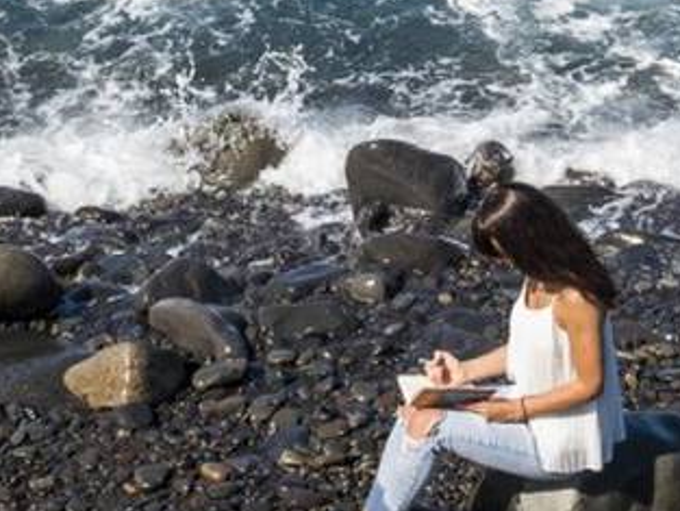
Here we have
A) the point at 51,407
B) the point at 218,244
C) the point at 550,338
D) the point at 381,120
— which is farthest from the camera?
the point at 381,120

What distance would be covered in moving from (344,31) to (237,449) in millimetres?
10085

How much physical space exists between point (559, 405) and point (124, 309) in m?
5.44

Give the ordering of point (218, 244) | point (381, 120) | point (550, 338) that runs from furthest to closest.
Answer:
1. point (381, 120)
2. point (218, 244)
3. point (550, 338)

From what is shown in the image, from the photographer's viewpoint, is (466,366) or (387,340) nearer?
(466,366)

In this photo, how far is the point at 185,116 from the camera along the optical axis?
17765 millimetres

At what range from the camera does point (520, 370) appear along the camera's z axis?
8.59 m

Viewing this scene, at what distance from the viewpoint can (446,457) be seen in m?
9.95

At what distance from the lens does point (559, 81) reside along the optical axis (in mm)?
18386

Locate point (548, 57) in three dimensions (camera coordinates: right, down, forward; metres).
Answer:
(2.50, -2.37, 19.00)

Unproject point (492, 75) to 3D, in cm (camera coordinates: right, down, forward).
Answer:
(178, -211, 1855)

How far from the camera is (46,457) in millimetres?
10473

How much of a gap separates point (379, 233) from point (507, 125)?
338 cm

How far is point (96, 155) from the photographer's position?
16807 millimetres

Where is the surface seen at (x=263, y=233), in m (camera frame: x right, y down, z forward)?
(-0.70, -0.20, 14.77)

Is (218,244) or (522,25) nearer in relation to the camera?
(218,244)

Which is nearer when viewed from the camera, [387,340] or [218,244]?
[387,340]

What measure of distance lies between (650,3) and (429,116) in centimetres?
459

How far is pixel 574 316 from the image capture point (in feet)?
27.1

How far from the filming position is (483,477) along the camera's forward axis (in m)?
9.36

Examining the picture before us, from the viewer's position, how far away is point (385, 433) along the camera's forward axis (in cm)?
1060

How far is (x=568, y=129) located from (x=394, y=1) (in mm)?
4268

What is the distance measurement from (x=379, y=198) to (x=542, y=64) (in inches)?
180
